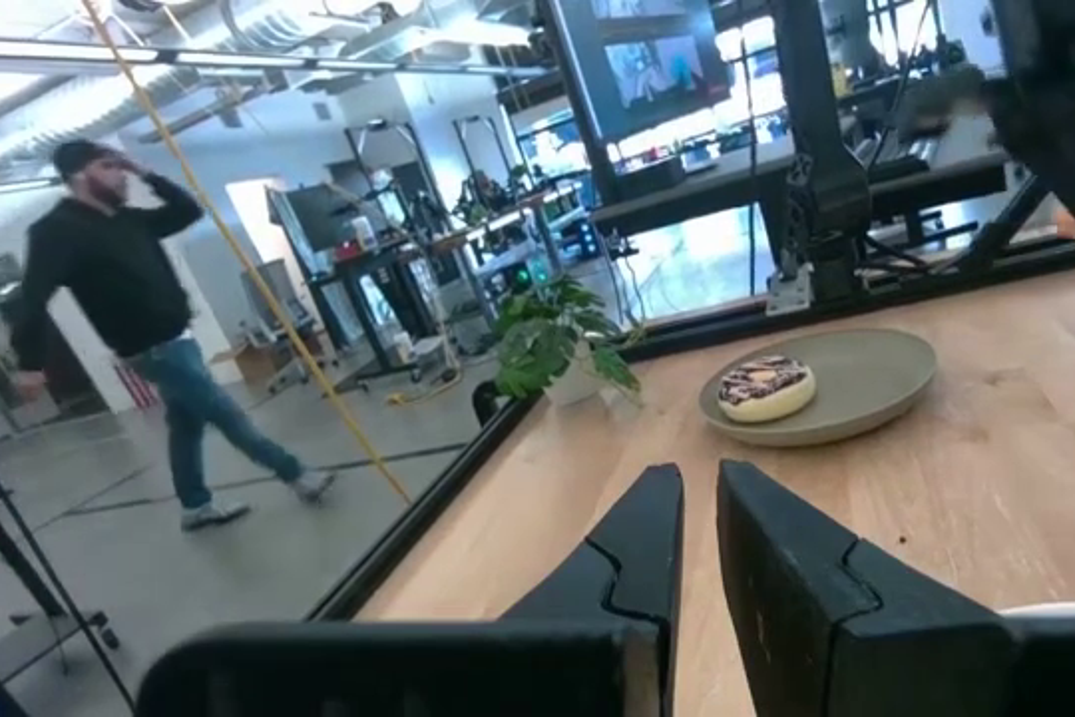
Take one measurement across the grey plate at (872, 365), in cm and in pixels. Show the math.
Physical span ≈ 18.9 cm
Edge pixels: (703, 412), (935, 365)
Span in the image = √((935 − 703)² + (412 − 365)²) = 237 px
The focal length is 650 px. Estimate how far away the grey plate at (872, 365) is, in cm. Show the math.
Depth = focal length × physical span ÷ span in the image = 650 × 18.9 ÷ 237 = 51.8 cm
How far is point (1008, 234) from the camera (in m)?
0.66
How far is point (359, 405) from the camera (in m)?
4.00
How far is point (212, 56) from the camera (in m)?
4.14
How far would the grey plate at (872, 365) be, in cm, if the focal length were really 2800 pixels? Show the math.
Depth = focal length × physical span ÷ span in the image = 2800 × 18.9 ÷ 237 = 223.3 cm
